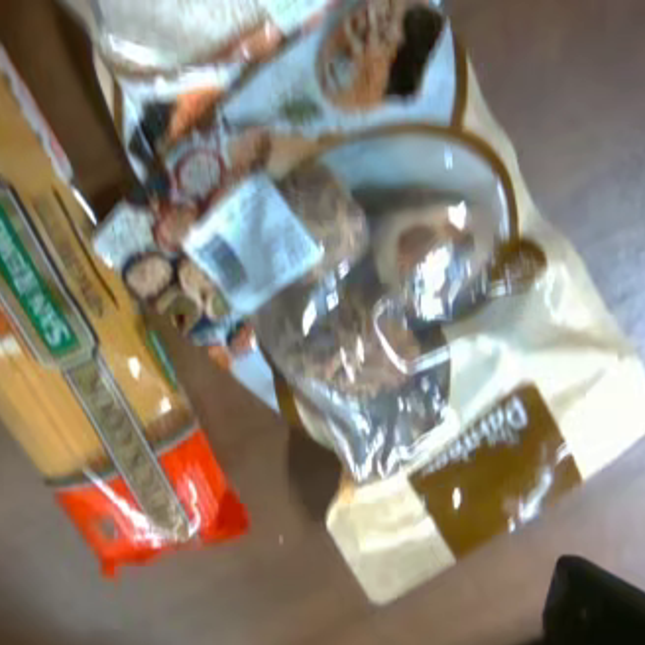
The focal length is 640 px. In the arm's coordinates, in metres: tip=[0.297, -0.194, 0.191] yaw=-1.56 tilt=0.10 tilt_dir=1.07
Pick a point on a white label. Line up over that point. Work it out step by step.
White label: at (250, 244)
Spot straight below the gripper: (273, 279)
Gap right in the picture ~ -0.009 m
Gap up in the picture ~ 0.013 m
Picture right, in the arm's axes = (cos(yaw), sin(yaw)) = (cos(-1.56), sin(-1.56)) = (0.011, -1.000)
Picture up, in the arm's axes = (-sin(yaw), cos(yaw)) = (1.000, 0.011)
Move = gap right * picture right + gap up * picture up = -0.009 * (0.011, -1.000) + 0.013 * (1.000, 0.011) = (0.013, 0.009) m
Target = tip + move = (0.297, -0.194) + (0.013, 0.009) = (0.310, -0.185) m
Distance to move = sqrt(0.013**2 + 0.009**2) = 0.016 m
Lined up already (within 0.02 m)? 0.016 < 0.02, so yes
